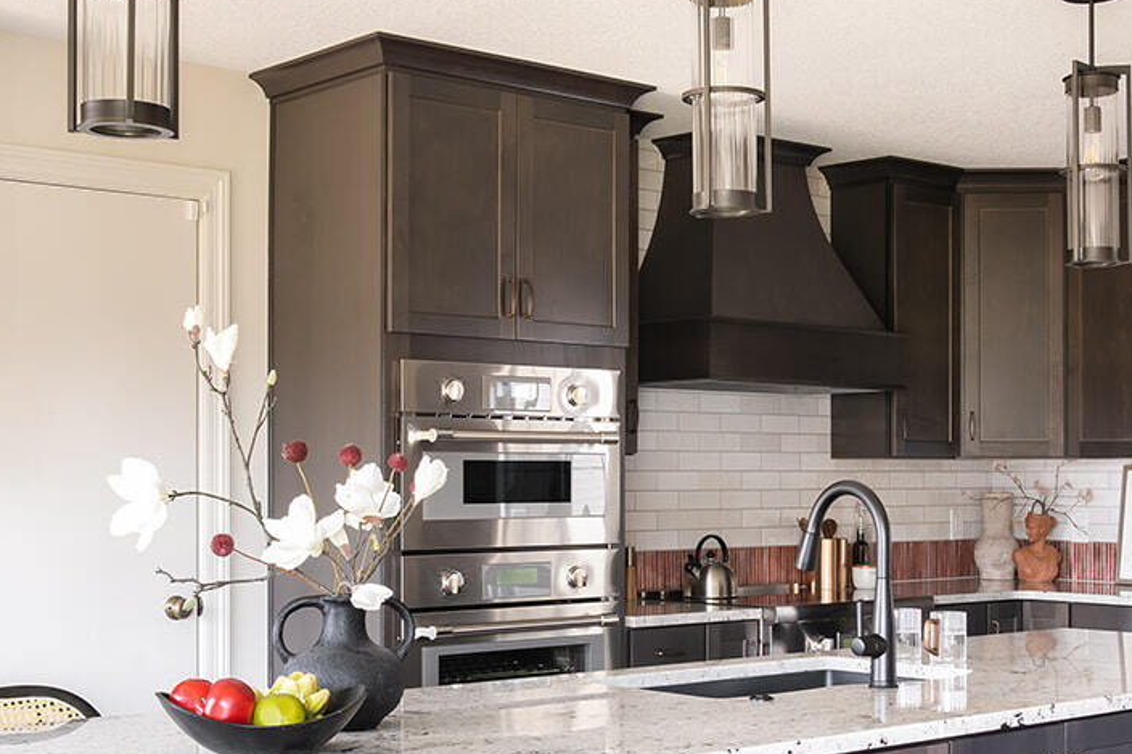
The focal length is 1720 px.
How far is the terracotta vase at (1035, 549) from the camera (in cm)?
730.5
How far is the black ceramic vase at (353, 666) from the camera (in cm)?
274.2
